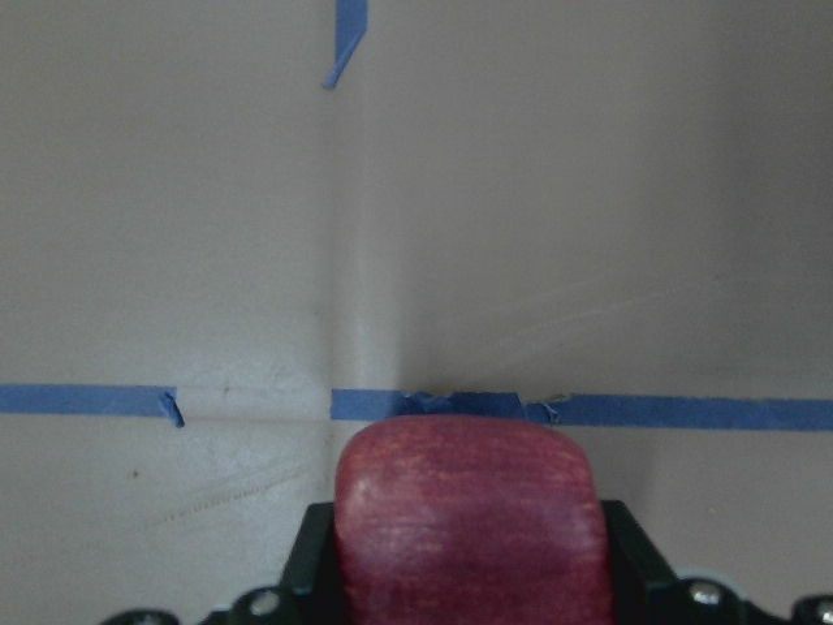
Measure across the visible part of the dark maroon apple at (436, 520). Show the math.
Actual size ≈ 6.1 cm
Opposite edges: (335, 520), (603, 520)
Apparent size = 603 - 335 = 268 px
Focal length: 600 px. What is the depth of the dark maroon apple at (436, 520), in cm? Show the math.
Distance = focal length · actual size / apparent size = 600 · 6.1 / 268 = 13.7 cm
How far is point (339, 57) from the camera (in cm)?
19.0
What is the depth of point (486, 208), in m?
0.19
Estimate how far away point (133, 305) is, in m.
0.20
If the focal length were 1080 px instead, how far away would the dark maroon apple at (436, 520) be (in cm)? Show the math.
Distance = focal length · actual size / apparent size = 1080 · 6.1 / 268 = 24.6 cm
